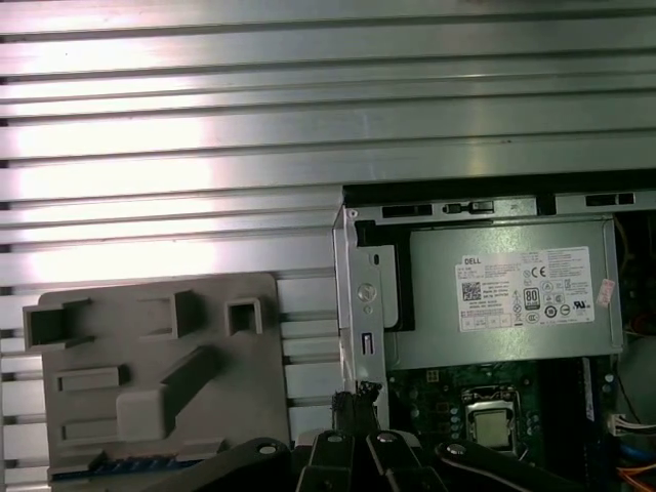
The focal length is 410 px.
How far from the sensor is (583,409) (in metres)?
0.350

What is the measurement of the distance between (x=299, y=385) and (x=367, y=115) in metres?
0.263

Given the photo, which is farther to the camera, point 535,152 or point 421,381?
point 535,152

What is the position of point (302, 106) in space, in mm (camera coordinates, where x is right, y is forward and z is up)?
(-24, 385, 137)

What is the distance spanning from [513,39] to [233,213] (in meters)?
0.320

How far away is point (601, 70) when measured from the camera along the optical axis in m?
0.394

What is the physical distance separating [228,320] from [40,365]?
0.195m

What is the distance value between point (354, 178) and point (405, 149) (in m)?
0.057

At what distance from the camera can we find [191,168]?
38.1 cm

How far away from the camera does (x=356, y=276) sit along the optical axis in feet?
0.690

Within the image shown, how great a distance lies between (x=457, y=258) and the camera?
0.738 feet

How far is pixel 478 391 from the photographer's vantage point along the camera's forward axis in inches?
14.21

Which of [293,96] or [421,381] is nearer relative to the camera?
[421,381]

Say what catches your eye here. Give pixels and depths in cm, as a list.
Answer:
- ram stick (138, 466): 34.9 cm

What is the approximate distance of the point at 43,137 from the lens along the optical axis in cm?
37.9

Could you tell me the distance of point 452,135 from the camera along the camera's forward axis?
388 mm

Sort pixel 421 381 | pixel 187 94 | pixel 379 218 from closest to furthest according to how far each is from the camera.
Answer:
1. pixel 379 218
2. pixel 421 381
3. pixel 187 94

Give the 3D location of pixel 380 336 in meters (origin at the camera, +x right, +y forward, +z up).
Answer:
(0.027, 0.210, -0.045)
